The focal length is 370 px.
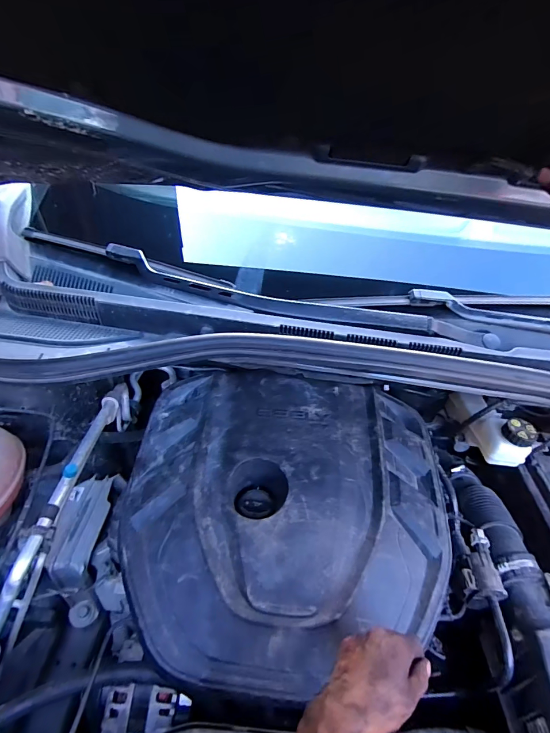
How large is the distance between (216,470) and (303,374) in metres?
0.216

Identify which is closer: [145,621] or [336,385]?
[145,621]

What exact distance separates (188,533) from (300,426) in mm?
243

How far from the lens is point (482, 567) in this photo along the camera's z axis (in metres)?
0.527

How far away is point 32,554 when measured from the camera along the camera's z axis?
432 millimetres

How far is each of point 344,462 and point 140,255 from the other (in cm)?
50.5

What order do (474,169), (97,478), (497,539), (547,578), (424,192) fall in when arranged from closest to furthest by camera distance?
(474,169), (424,192), (547,578), (497,539), (97,478)

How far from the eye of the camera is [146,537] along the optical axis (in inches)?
20.92

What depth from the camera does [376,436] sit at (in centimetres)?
64.7

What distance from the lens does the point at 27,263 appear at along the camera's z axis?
70.1cm

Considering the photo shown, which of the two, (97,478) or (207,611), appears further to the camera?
(97,478)

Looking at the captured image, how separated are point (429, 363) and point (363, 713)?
45.5 centimetres

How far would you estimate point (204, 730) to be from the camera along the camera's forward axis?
36.9 cm

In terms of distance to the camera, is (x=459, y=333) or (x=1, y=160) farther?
(x=459, y=333)

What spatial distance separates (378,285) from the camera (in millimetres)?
809

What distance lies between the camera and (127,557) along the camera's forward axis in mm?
511

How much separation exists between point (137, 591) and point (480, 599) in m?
0.469

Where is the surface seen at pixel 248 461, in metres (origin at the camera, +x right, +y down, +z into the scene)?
(-0.041, 0.150, 0.586)

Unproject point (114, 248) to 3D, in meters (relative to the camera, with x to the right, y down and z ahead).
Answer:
(-0.291, -0.215, 0.676)

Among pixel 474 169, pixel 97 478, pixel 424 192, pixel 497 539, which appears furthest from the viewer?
pixel 97 478

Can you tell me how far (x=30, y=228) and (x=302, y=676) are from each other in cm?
86.7

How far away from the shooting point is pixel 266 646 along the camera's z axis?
461 millimetres

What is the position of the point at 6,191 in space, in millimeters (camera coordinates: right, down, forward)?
(-502, -326, 694)
